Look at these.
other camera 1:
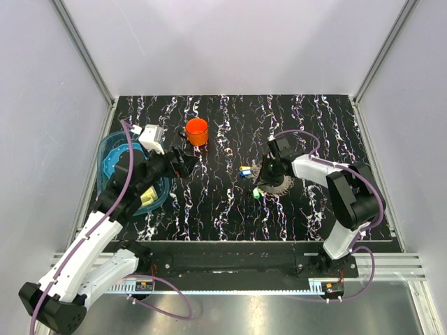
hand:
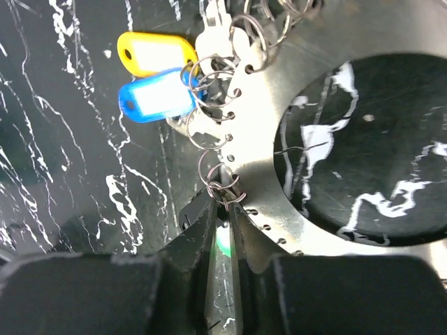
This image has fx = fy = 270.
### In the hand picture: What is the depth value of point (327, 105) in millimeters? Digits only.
112

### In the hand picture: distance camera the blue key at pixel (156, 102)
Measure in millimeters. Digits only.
139

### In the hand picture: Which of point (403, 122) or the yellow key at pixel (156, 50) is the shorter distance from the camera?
point (403, 122)

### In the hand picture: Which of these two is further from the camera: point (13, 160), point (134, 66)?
point (13, 160)

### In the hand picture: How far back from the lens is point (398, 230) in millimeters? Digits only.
125

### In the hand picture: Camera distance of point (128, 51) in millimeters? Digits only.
139

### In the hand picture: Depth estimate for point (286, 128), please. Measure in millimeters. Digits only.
125

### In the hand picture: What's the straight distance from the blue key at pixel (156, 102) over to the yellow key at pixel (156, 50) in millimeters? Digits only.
24

